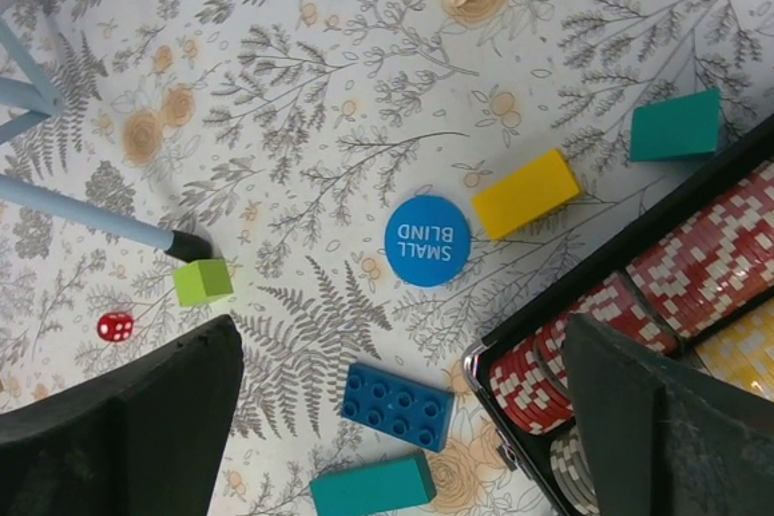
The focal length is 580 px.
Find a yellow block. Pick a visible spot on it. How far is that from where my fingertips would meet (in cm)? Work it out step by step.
Where the fingertips would meet: at (401, 326), depth: about 14.9 cm
Yellow block: at (539, 187), depth: about 28.2 cm
Ahead = object depth - fingertip depth = 28.2 - 14.9 = 13.3 cm
Right of the fingertips: about 6.6 cm
Down from the fingertips: about -5.1 cm
Total distance = sqrt(ahead^2 + right^2 + down^2) = sqrt(13.3^2 + 6.6^2 + (-5.1)^2) = 15.7 cm
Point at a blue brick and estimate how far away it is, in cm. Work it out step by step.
Pixel: (389, 403)
Edge pixels: (345, 390), (447, 424)
Span in the image = sqrt((447 - 345)^2 + (424 - 390)^2) = 108 px
True span: about 6.3 cm
Distance = focal length * true span / span in the image = 580 * 6.3 / 108 = 33.8 cm
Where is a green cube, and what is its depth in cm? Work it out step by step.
Pixel: (201, 278)
Edge pixels: (175, 289), (228, 275)
Span in the image = sqrt((228 - 175)^2 + (289 - 275)^2) = 55 px
True span: about 3.4 cm
Distance = focal length * true span / span in the image = 580 * 3.4 / 55 = 35.9 cm
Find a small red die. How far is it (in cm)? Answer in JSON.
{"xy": [114, 325], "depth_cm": 41.4}
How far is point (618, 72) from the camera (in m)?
0.28
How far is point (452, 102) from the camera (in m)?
0.32
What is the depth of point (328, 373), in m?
0.35
